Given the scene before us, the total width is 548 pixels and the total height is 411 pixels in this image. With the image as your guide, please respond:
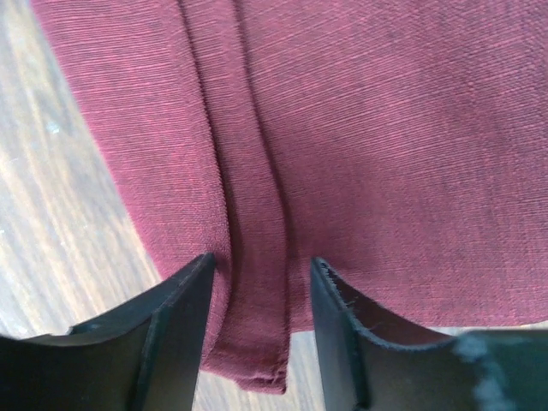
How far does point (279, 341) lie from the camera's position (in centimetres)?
15.1

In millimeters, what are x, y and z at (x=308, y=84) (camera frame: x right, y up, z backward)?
(10, 45, -120)

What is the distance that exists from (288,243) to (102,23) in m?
0.11

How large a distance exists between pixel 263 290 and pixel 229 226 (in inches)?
1.32

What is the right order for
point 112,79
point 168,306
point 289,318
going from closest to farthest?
point 168,306 < point 112,79 < point 289,318

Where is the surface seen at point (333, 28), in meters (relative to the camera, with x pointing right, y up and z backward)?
(0.018, 0.060, -0.111)

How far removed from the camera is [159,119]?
0.14 meters

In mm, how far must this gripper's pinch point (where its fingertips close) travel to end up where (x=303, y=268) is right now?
20

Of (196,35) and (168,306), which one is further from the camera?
(196,35)

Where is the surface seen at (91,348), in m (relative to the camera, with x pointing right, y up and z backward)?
(-0.027, -0.020, -0.048)

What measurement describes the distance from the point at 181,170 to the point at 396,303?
11.0cm

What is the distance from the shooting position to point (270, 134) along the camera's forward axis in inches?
5.18

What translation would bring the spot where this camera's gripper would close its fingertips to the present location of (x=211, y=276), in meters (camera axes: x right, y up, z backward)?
(-0.019, -0.003, 0.015)

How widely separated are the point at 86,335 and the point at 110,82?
108 mm

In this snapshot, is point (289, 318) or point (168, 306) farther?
point (289, 318)

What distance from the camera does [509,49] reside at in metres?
0.10

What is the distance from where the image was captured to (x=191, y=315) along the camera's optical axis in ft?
0.33

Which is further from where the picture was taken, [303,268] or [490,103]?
[303,268]

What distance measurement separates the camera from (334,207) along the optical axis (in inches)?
5.43

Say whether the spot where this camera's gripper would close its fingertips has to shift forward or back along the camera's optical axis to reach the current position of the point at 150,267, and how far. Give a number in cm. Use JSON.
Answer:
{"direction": "forward", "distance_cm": 4.3}

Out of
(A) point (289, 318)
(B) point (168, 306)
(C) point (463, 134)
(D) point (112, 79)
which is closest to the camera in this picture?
(B) point (168, 306)

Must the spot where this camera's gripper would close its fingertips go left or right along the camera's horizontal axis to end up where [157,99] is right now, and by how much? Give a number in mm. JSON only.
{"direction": "left", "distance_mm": 41}

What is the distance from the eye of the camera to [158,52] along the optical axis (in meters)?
0.13

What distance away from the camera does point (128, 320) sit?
0.253 ft

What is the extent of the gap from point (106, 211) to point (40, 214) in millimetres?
50

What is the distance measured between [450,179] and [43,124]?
0.19 m

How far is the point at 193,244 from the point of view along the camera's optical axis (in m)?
0.15
